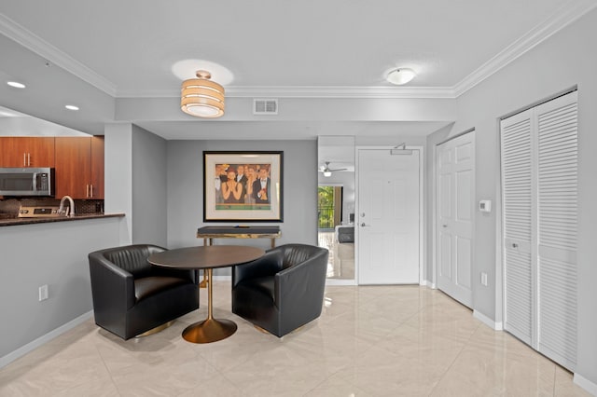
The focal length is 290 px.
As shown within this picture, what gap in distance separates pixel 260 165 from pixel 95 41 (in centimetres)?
248

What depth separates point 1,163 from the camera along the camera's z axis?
4242 mm

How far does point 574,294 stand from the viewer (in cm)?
203

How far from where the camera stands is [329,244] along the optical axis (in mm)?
4133

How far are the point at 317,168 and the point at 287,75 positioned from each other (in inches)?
61.8

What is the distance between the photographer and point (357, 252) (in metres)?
4.20

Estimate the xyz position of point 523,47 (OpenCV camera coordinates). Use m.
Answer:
(1.87, -1.25, 2.38)

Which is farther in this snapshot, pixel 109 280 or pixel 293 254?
pixel 293 254

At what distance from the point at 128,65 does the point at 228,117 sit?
1.07 meters

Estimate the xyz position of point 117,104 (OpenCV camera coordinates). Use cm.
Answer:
(-214, -111, 338)

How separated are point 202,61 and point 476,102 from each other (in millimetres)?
2814

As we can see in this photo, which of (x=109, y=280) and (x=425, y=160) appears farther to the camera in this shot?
(x=425, y=160)

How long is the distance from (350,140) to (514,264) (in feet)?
7.94

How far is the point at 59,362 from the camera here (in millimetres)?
2178

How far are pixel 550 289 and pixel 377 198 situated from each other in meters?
2.24

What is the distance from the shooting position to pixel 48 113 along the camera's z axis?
316cm

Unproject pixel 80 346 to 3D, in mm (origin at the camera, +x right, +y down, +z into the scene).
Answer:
(-1842, 1250, 2424)

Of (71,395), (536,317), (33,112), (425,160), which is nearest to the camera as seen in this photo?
(71,395)

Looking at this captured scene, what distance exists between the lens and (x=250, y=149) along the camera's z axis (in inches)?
175

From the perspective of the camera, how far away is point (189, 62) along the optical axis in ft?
8.82

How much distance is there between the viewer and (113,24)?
2.12 metres

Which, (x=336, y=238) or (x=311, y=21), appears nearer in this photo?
(x=311, y=21)

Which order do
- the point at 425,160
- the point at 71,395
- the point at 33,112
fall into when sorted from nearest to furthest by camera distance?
the point at 71,395
the point at 33,112
the point at 425,160
